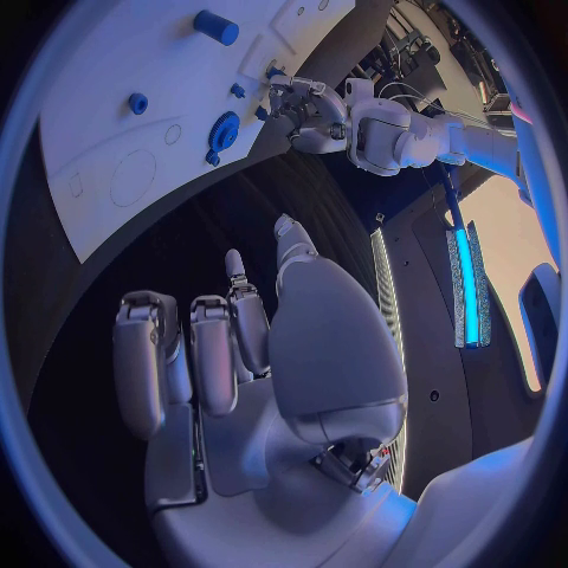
> Does the spot at pixel 311,184 appear closer to the camera than the spot at pixel 217,136 in this picture? Write 1 for yes and 0 for no.
0
> Between the spot at pixel 178,200 and the spot at pixel 172,154, which is at greater depth?
the spot at pixel 178,200
> What's the camera's distance to the spot at pixel 275,143?
approx. 485 millimetres
> For this image, determine the depth of the spot at pixel 369,201.
approx. 2477 millimetres
> How far back from the lens is the spot at pixel 392,221?
approx. 2416 millimetres
> how far is it the spot at pixel 275,143 to the spot at pixel 178,200
approx. 398 millimetres
